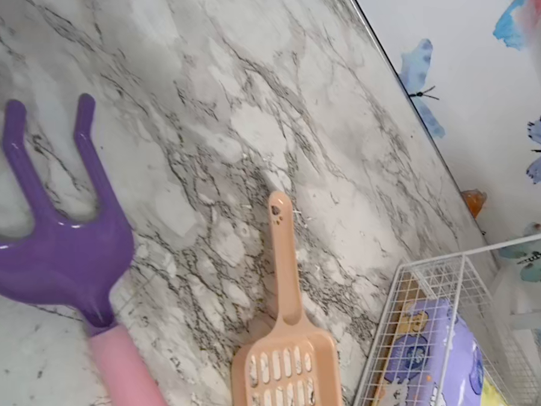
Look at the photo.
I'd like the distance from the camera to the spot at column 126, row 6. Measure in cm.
29.6 centimetres from the camera.
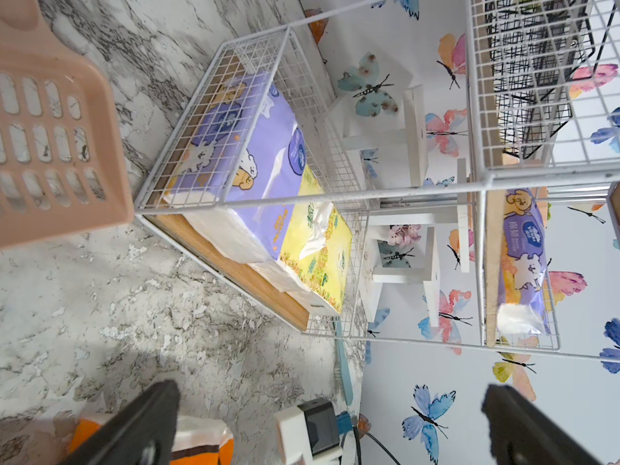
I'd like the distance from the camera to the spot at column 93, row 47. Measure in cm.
22.1 centimetres from the camera.
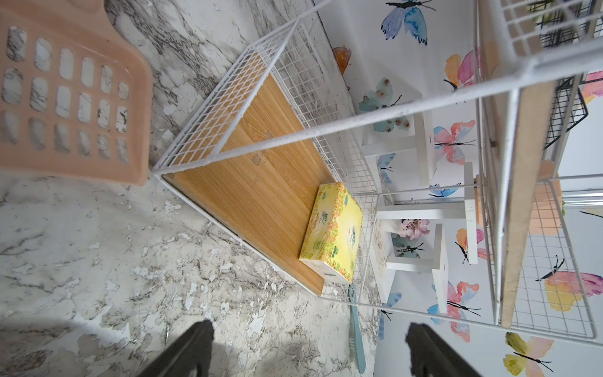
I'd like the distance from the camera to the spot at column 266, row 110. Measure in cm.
30.7 centimetres from the camera.
